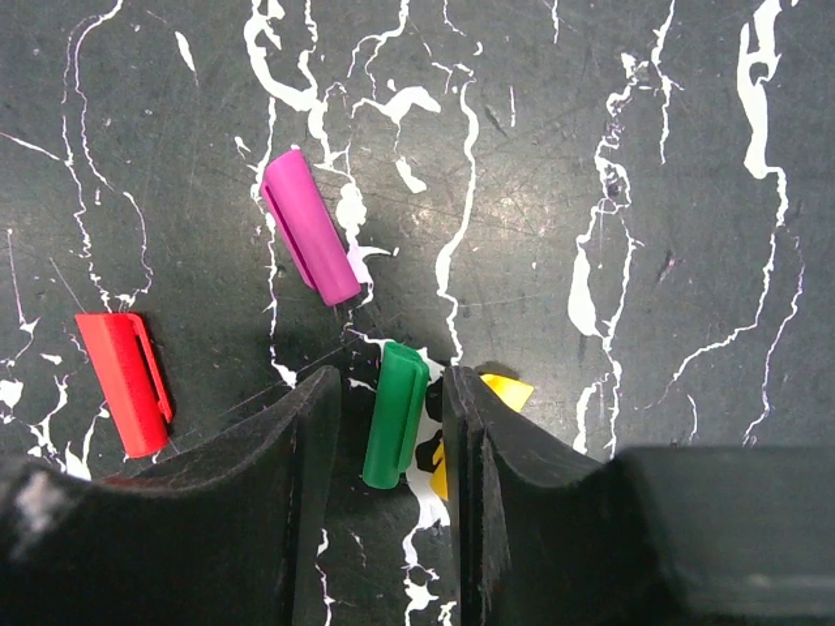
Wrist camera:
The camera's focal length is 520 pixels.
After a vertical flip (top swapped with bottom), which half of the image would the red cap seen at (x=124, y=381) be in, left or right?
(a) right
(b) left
b

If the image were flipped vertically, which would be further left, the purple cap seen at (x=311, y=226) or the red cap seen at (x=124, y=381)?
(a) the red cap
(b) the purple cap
a

